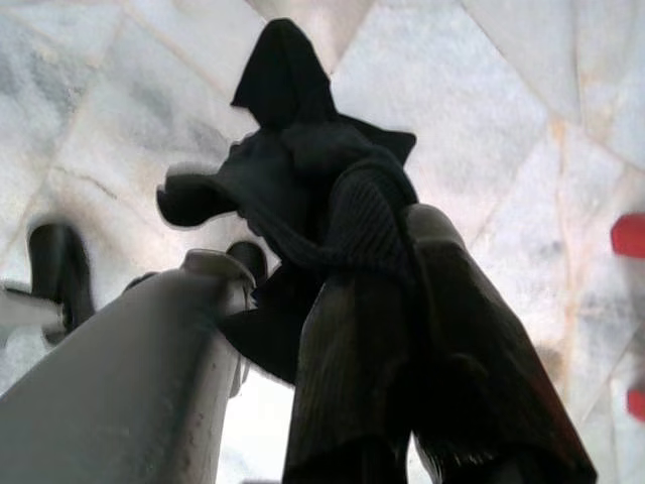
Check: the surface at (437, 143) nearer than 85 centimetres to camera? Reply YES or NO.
YES
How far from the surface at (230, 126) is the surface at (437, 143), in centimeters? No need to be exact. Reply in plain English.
The Euclidean distance from the surface at (437, 143) to the surface at (230, 126) measures 31 centimetres.
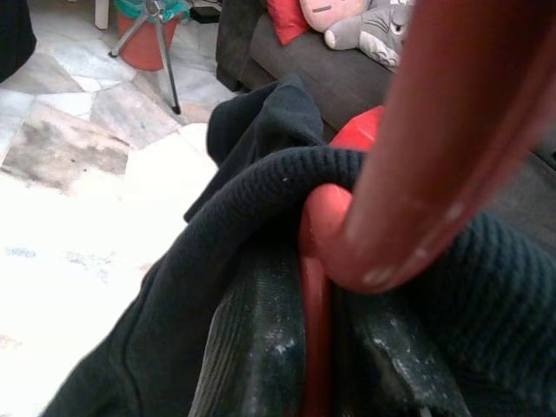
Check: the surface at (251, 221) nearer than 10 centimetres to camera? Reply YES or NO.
YES
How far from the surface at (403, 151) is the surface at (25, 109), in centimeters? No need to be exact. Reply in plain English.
The Euclidean distance from the surface at (25, 109) to the surface at (403, 151) measures 136 centimetres.
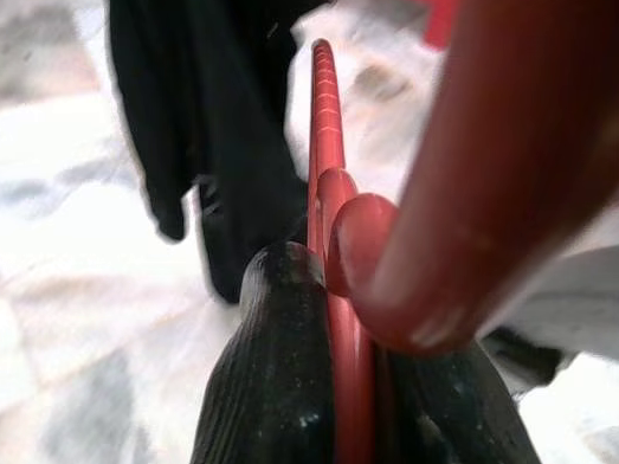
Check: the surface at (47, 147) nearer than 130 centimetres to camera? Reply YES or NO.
YES
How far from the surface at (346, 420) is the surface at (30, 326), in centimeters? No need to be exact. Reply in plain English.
The Euclidean distance from the surface at (30, 326) to the surface at (346, 420) measures 87 centimetres.
